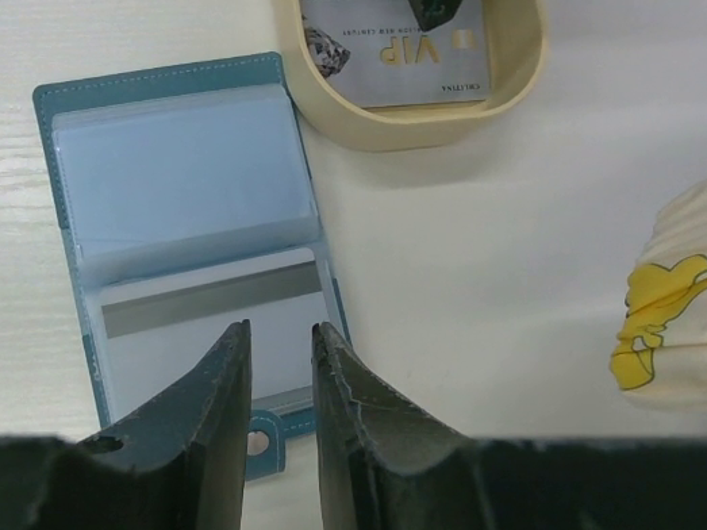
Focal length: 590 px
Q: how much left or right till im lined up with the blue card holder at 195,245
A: Estimate: 1.3 inches left.
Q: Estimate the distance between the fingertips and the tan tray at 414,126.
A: The gap is 4.3 inches.
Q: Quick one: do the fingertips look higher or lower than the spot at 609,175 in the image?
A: The fingertips are lower in the image.
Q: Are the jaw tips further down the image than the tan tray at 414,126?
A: Yes.
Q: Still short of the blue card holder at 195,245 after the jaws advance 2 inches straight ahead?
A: Yes
